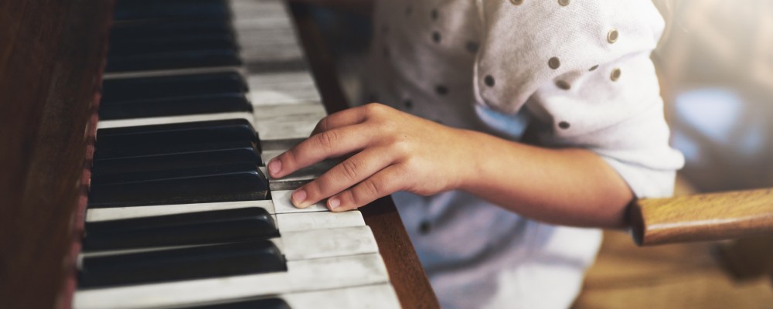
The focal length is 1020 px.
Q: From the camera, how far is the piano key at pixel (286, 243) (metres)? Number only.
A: 0.491
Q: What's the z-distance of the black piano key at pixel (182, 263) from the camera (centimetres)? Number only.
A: 46.9
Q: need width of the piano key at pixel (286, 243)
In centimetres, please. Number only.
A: 2.2
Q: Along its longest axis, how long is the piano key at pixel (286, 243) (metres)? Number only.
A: 0.142
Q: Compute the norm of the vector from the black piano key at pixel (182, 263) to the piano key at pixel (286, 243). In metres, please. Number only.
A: 0.051
